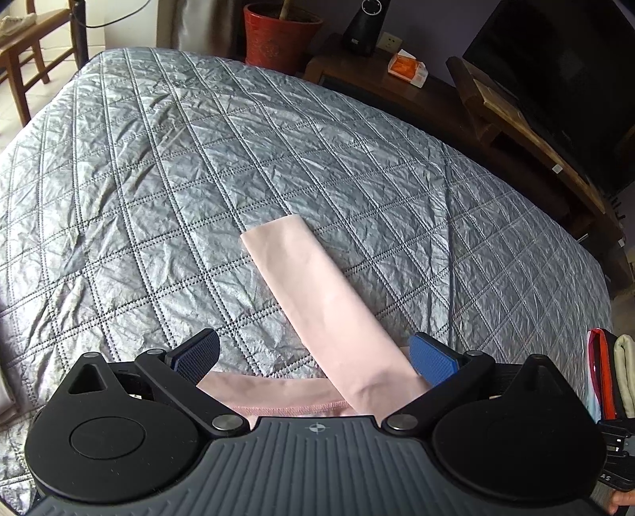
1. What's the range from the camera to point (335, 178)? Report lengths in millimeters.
342 mm
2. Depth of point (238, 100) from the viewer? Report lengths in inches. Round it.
14 in
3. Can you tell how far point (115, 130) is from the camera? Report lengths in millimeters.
283 mm
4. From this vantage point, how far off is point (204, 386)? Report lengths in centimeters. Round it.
20 cm
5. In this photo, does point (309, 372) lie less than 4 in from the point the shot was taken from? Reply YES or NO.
NO
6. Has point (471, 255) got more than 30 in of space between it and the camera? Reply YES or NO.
NO
